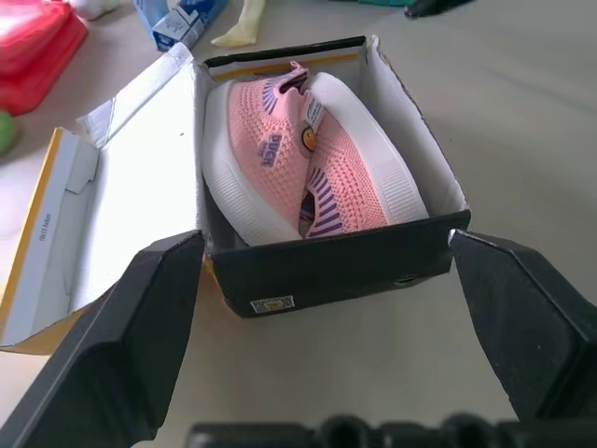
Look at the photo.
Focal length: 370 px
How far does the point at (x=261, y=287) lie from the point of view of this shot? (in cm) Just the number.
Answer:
17.2
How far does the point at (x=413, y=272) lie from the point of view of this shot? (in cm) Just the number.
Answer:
18.0
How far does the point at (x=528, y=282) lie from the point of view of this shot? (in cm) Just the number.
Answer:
7.2
